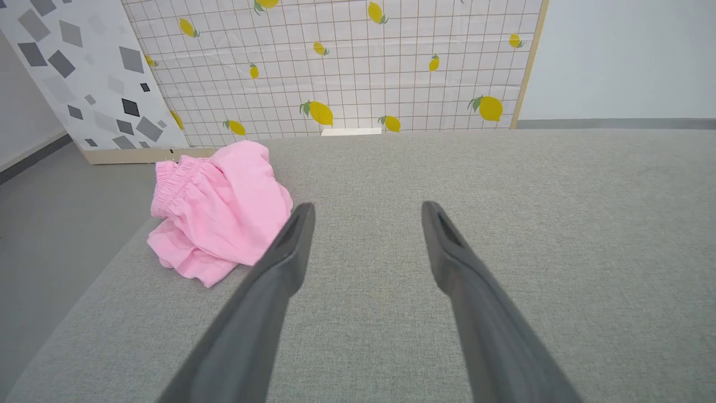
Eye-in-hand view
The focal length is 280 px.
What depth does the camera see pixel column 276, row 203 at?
283 millimetres
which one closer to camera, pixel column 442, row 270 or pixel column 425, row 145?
Pixel column 442, row 270
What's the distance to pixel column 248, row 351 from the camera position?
57 millimetres
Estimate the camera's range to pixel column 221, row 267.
259 millimetres
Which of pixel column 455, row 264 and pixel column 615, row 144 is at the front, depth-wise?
Pixel column 455, row 264
